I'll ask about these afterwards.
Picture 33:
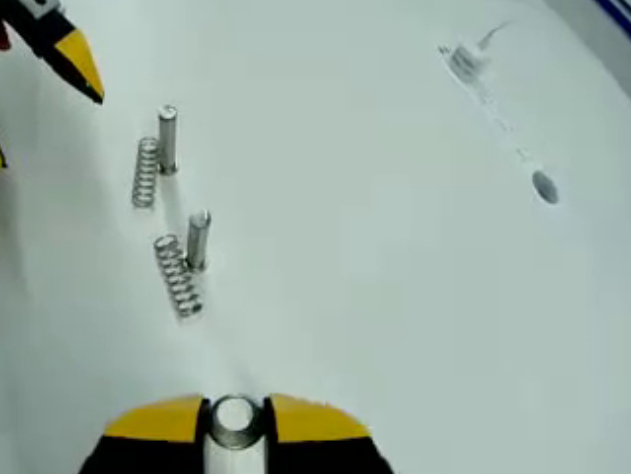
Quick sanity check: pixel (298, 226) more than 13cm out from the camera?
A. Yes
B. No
A.

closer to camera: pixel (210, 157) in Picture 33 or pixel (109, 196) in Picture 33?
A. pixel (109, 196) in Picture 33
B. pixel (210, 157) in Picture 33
A.

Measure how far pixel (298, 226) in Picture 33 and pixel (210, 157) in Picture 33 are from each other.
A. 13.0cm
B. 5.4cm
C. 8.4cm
C.

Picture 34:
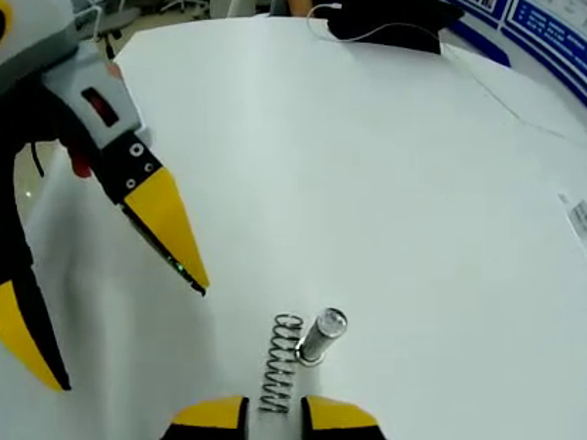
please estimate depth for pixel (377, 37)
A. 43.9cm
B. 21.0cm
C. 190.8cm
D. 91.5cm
A.

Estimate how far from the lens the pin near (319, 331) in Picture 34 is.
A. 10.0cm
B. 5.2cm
A.

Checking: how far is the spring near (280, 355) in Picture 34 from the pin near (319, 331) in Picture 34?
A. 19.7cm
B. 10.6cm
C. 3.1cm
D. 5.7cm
D.

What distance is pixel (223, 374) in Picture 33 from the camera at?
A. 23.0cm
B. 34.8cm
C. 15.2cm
A.

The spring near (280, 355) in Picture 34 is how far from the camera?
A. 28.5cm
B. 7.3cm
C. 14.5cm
C.

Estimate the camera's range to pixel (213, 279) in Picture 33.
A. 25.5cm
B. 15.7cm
A.

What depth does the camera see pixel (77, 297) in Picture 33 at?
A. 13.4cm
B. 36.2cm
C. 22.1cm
C.

